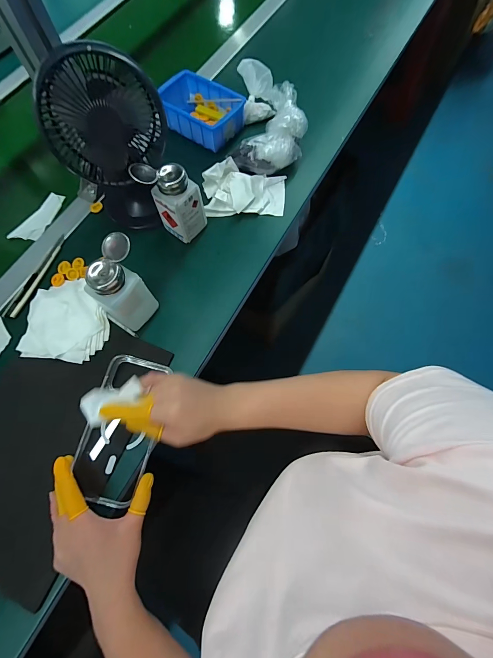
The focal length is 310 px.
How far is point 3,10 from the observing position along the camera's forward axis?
316mm

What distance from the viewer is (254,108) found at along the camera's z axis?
550 mm

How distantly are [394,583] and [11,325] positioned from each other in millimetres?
519

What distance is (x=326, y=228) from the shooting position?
2.627 feet

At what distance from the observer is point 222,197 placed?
495mm

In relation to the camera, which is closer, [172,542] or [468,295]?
[172,542]

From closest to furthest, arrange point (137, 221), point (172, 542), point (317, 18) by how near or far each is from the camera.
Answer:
point (172, 542) → point (137, 221) → point (317, 18)

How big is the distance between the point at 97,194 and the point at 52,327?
23.9 cm

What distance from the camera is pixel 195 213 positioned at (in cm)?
44.5

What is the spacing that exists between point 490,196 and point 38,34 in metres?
1.77

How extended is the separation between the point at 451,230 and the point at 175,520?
5.452 ft

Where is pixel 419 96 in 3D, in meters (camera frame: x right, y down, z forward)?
(0.837, -1.126, 1.490)

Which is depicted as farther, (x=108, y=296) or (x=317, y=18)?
(x=317, y=18)

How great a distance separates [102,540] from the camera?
0.31 metres

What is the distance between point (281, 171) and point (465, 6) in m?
1.63

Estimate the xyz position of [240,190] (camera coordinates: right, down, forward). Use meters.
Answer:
(-0.009, -0.218, 0.486)

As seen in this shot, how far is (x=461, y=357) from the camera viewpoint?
1391 millimetres

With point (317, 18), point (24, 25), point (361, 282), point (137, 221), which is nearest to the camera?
point (24, 25)

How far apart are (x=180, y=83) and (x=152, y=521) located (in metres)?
0.74

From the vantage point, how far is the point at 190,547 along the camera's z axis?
1.571ft

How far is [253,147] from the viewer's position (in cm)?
49.6

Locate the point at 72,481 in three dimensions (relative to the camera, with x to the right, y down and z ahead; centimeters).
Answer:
(-18.1, 15.9, 32.1)

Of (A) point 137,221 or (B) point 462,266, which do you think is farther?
(B) point 462,266
